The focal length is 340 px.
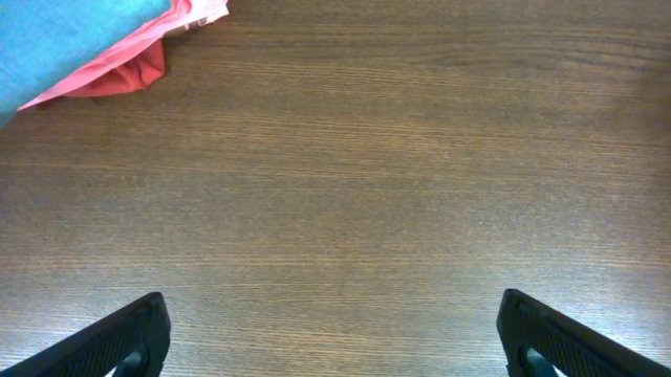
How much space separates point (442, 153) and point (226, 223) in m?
0.183

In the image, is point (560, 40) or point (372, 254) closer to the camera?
point (372, 254)

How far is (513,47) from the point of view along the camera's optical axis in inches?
11.65

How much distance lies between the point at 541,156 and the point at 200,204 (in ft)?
0.928

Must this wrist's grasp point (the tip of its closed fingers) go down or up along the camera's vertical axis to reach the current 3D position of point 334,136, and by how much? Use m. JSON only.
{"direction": "up", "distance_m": 0.077}

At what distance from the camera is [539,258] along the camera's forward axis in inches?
10.81

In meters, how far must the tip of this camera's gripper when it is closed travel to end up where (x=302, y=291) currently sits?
0.175

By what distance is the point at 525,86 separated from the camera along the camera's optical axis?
11.49 inches

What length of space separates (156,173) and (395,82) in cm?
20.8

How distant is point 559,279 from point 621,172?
10.8cm

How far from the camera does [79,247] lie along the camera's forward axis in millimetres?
259

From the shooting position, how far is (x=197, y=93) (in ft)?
0.913

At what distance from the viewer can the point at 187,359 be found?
25.3 cm

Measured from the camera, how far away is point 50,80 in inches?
8.08

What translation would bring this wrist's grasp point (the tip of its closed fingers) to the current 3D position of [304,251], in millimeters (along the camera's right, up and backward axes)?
(-24, -15, -171)

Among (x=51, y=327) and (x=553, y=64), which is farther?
(x=553, y=64)

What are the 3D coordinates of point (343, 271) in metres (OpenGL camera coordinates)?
(0.005, -0.064, -0.266)

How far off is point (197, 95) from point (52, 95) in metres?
0.102

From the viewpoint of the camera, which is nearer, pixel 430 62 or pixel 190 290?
pixel 190 290

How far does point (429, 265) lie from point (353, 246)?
2.43 inches

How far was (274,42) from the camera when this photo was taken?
0.286m

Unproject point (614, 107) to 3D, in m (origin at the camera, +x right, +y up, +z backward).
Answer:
(0.242, 0.071, -0.293)

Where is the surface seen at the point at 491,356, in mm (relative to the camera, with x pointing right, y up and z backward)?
(121, -131, -264)

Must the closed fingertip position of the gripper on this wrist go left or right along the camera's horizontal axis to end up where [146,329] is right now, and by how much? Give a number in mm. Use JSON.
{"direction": "left", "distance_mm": 47}

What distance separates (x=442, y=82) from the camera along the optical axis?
289 mm
